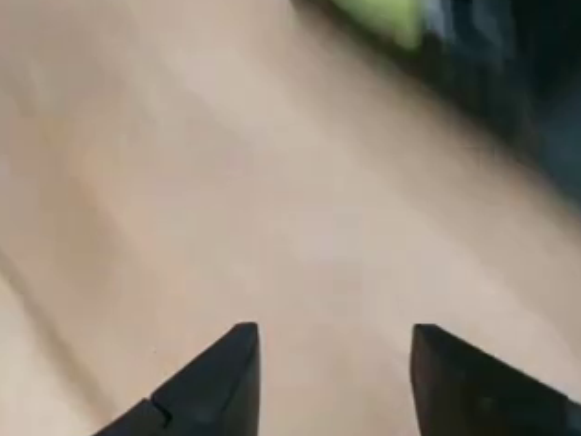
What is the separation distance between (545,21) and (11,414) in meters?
0.271

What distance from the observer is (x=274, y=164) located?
0.822ft

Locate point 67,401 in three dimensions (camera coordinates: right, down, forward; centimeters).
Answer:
(-9.2, 7.5, 23.8)

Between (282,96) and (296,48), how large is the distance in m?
0.023

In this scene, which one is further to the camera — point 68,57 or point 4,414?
point 68,57

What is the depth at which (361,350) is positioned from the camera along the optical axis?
0.221 metres

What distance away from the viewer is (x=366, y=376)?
0.218 m

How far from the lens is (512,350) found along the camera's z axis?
211 mm

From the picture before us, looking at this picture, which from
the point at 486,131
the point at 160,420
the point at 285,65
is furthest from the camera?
the point at 285,65

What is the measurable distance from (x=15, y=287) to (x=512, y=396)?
23.7 centimetres

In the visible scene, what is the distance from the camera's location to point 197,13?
0.281m

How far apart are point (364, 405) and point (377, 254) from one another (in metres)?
0.057

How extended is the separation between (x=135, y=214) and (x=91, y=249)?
25 mm

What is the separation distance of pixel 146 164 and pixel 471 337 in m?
0.153

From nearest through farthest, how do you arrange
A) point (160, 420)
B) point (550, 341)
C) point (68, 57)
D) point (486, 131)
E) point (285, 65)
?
1. point (160, 420)
2. point (550, 341)
3. point (486, 131)
4. point (285, 65)
5. point (68, 57)

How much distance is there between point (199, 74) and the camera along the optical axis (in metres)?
0.271

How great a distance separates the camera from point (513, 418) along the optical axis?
0.068 m

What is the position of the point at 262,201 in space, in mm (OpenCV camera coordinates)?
(-12, -7, 247)

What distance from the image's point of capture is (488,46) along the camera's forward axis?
22.7 centimetres

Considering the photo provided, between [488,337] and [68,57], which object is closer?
[488,337]

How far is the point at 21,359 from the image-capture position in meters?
0.247

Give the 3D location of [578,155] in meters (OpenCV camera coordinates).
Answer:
(0.108, -0.023, 0.226)
